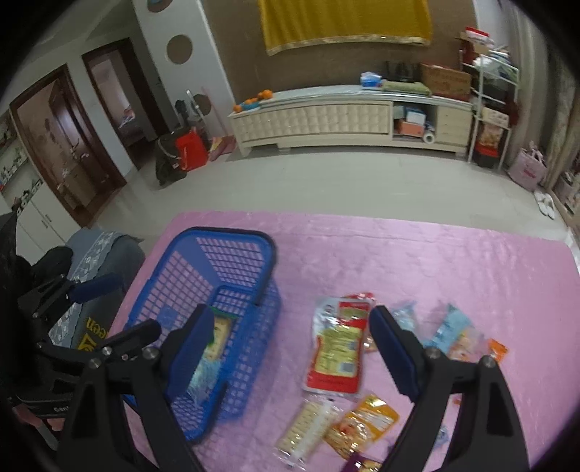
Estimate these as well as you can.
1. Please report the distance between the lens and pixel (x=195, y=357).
The depth is 3.3 inches.
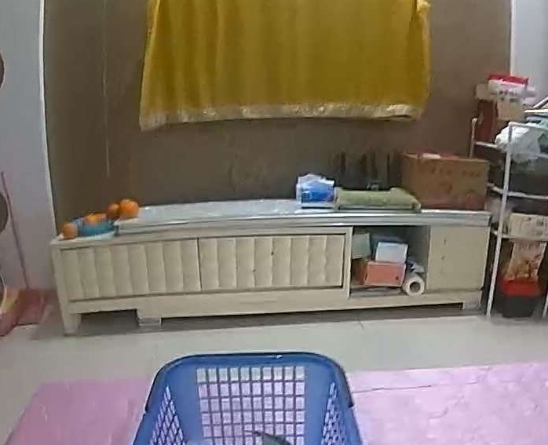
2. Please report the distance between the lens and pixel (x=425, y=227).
The depth is 70.0 inches.
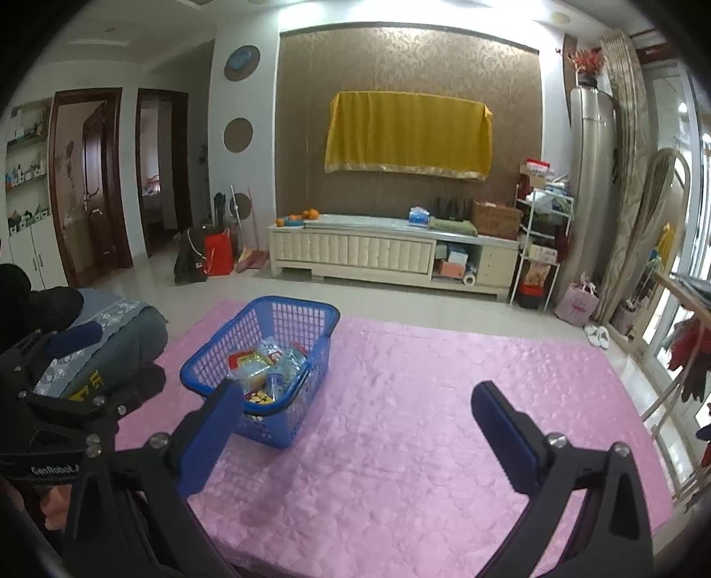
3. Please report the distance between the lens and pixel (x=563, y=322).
The depth is 57.1 inches.
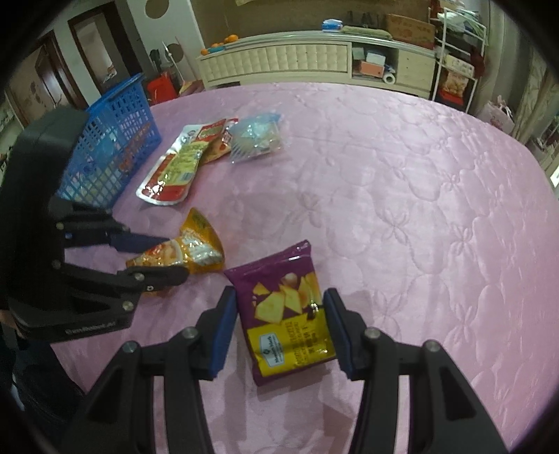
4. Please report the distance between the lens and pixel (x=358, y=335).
The depth is 3.1 inches.
